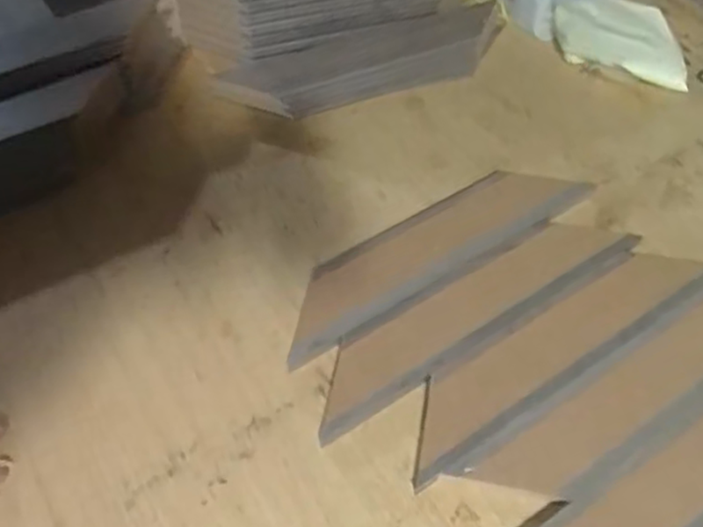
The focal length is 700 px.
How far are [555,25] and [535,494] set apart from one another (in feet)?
1.199

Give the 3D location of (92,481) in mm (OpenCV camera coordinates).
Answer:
(-128, 108, 344)

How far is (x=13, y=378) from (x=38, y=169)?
134mm

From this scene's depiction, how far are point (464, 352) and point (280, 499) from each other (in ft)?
0.401

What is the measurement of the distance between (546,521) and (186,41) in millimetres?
415

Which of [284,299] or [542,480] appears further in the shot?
[284,299]

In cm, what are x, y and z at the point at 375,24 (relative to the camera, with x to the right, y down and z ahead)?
(1.8, -18.0, 52.3)

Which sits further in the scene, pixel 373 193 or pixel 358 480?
pixel 373 193

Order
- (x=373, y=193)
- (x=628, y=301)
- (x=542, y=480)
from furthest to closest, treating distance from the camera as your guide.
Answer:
(x=373, y=193) > (x=628, y=301) > (x=542, y=480)

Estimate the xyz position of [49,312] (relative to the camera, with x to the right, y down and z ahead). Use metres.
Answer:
(-0.174, 0.028, 0.402)

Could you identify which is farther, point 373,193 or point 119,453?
point 373,193

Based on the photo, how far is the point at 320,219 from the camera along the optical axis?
44.1 centimetres

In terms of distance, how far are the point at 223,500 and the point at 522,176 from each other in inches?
10.61

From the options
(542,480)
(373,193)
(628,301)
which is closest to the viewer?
(542,480)

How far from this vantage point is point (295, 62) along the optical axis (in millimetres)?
510

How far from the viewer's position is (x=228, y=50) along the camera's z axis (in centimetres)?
51.9

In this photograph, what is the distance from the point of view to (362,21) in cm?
52.0

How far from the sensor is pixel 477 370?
0.369 metres

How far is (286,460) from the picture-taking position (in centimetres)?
35.0

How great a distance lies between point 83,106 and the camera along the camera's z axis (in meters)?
0.445

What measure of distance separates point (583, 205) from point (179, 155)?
0.269m

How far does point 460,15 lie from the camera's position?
515 millimetres

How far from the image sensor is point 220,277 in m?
0.419
